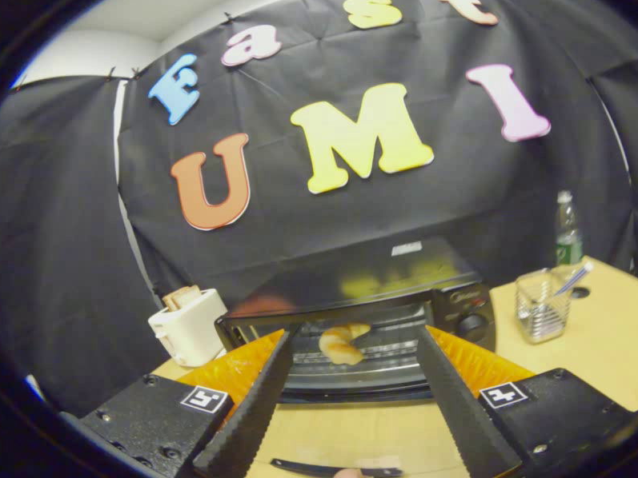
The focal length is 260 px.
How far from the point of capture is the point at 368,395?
303 mm

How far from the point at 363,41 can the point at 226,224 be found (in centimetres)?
81.2

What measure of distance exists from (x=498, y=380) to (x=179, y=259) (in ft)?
2.85

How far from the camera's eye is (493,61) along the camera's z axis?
0.48 m

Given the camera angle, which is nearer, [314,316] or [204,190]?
[314,316]

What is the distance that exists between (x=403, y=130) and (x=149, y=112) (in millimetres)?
892

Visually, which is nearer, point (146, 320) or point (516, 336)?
point (516, 336)

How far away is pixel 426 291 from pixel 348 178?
0.49m

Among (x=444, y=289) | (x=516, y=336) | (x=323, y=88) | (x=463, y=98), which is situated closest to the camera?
(x=444, y=289)

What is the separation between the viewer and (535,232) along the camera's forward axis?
1.751ft

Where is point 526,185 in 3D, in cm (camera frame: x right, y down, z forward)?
(57.2, -16.9, 52.8)

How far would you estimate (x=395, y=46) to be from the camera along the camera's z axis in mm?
577

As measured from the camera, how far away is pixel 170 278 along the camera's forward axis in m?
0.77

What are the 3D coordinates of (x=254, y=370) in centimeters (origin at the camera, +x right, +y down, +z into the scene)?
(-3.2, 7.0, 10.4)

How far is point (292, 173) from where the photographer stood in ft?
2.26

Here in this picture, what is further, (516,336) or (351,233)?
(351,233)

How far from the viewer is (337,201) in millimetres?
670

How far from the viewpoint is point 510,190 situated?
54.6cm

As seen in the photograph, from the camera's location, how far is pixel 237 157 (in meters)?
0.71

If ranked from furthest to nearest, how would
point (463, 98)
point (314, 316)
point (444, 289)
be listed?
point (463, 98) → point (314, 316) → point (444, 289)

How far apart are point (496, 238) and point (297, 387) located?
2.046 ft

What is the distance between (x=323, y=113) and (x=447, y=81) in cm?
39.7

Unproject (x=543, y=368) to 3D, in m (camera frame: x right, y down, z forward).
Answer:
(0.322, 0.225, 0.220)
